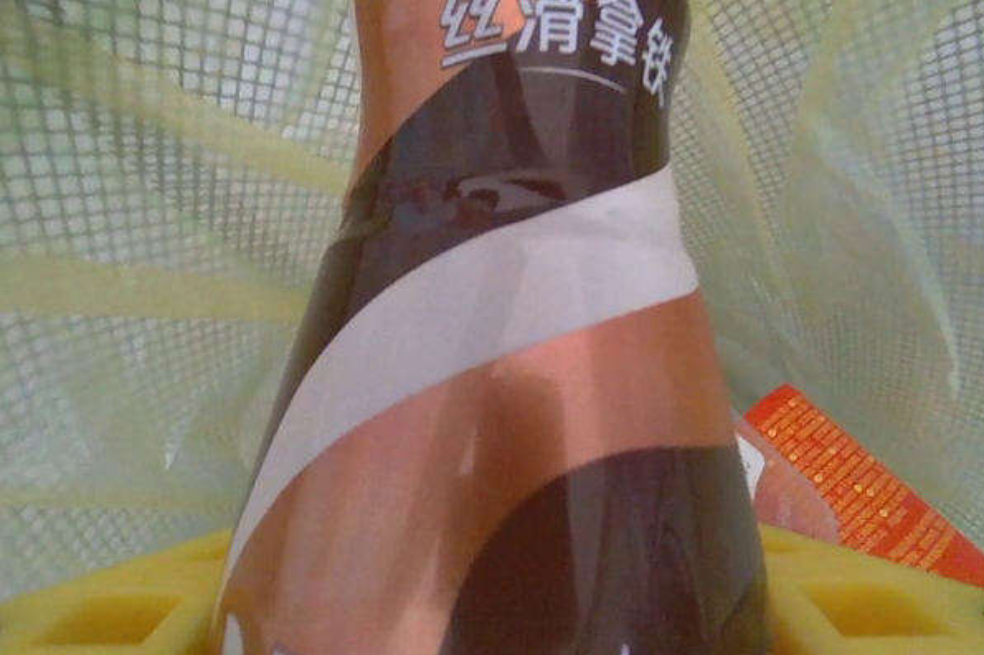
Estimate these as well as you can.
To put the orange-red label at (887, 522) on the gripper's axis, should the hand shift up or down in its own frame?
down
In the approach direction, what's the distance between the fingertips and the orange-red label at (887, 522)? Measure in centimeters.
7.0 cm
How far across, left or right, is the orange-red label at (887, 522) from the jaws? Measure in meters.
0.116 m right
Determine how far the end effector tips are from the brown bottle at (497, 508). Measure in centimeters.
4.4 cm
